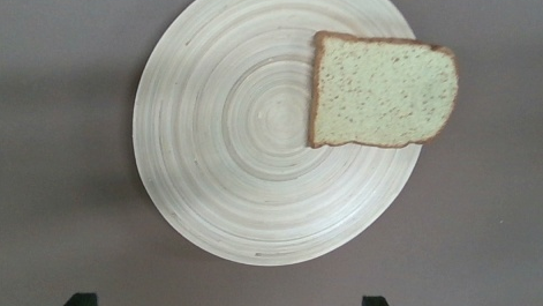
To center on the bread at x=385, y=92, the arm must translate right.
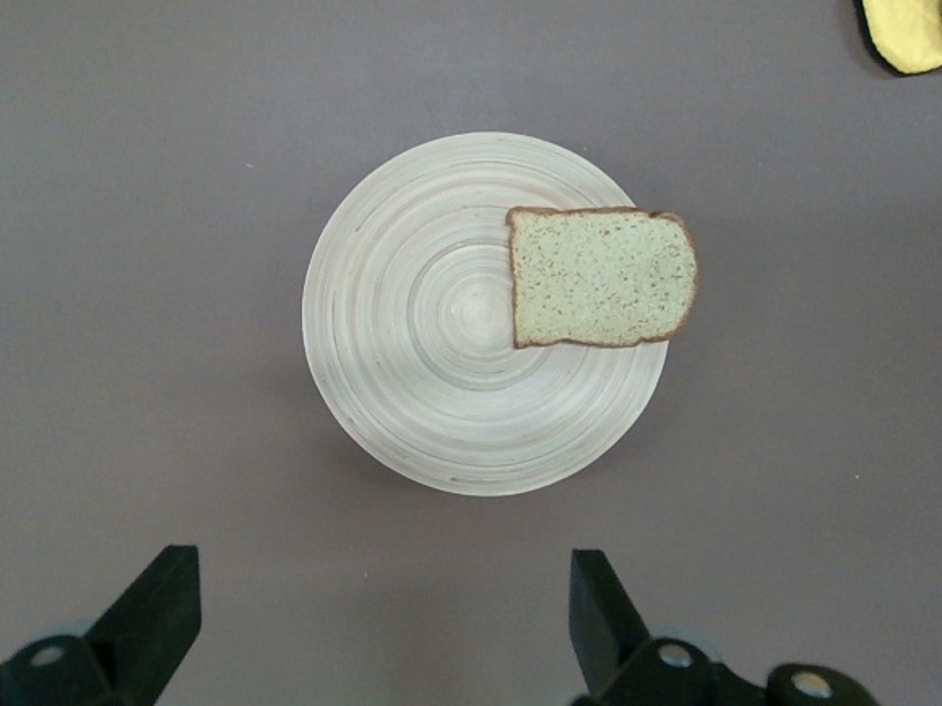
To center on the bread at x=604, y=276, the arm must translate right.
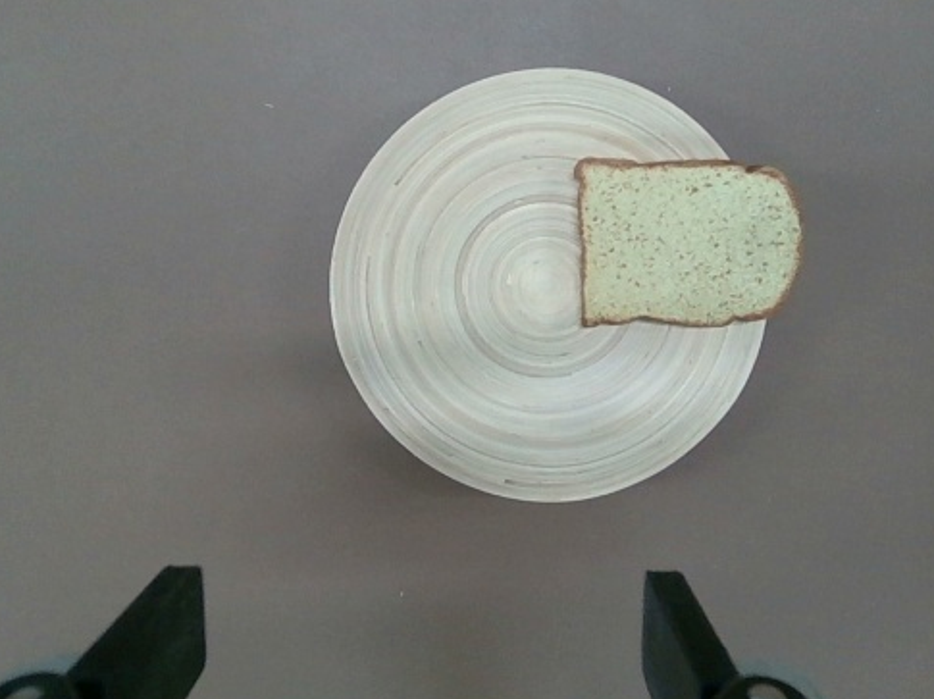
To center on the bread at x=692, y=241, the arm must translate right.
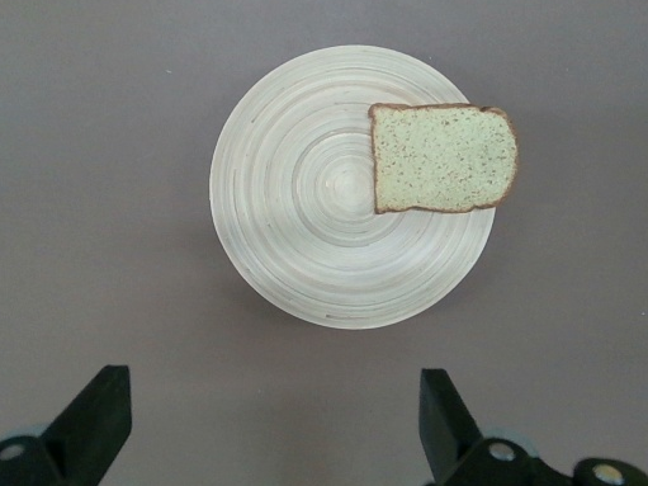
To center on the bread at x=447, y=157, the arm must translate right.
